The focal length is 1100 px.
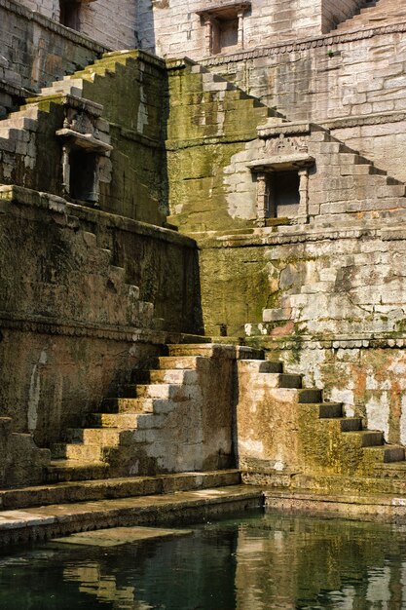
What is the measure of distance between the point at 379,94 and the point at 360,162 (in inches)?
172

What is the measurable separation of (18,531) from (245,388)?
5447 millimetres

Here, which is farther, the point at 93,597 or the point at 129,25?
the point at 129,25

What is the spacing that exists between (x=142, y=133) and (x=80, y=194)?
312 centimetres

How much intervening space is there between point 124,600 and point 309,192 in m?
10.4

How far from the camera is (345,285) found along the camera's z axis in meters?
15.0

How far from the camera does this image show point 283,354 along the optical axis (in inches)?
594

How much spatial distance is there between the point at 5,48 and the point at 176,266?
5797 mm

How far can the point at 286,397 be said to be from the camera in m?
13.9

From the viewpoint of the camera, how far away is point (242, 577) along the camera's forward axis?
8.38 meters

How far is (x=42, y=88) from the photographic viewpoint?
19203 millimetres

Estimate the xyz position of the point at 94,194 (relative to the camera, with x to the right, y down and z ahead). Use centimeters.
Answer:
(-155, -158, 1577)

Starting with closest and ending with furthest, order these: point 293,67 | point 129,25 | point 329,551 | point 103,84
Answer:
point 329,551 → point 103,84 → point 293,67 → point 129,25

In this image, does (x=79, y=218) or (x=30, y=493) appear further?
(x=79, y=218)

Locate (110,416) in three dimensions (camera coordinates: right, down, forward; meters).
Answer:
(-1.08, 1.30, 12.84)

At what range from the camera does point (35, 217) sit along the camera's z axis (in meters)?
12.5

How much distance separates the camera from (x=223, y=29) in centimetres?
2533

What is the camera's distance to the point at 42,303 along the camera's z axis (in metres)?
12.3

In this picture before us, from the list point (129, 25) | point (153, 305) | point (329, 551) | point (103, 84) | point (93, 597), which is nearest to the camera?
point (93, 597)

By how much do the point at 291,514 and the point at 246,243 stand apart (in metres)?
4.97

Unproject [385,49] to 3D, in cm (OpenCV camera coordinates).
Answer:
(350, -491, 2114)

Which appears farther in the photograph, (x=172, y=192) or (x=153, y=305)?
(x=172, y=192)

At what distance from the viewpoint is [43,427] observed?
12383 millimetres
